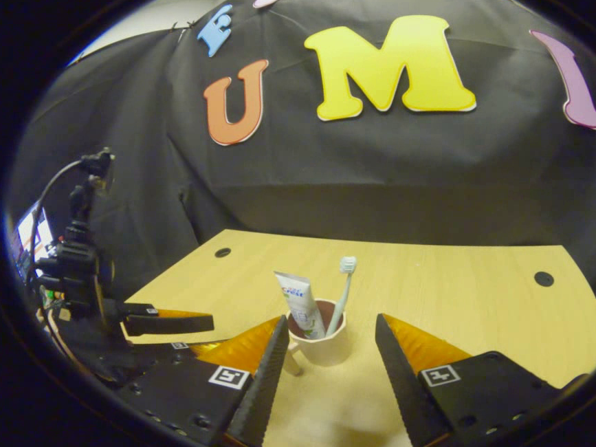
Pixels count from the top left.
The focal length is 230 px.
Q1. Quick one: depth of the spot at column 271, row 97? Give it in centimetres. Tell me briefly.
A1. Estimated at 53.3 centimetres.

Q2. Quick one: depth of the spot at column 293, row 194? Give it in centimetres. Tell me briefly.
A2. Estimated at 62.4 centimetres.

Q3. Quick one: depth of the spot at column 495, row 287? Give it in centimetres. Tell me briefly.
A3. Estimated at 28.4 centimetres.

Q4. Quick one: depth of the spot at column 475, row 237? Give it in centimetres. Tell me briefly.
A4. Estimated at 40.0 centimetres.

Q5. Quick one: depth of the spot at column 472, row 203? Give it in centimetres. Tell me briefly.
A5. Estimated at 36.3 centimetres.

Q6. Quick one: depth of the spot at column 312, row 208? Give it in centimetres. Tell me briefly.
A6. Estimated at 61.8 centimetres.

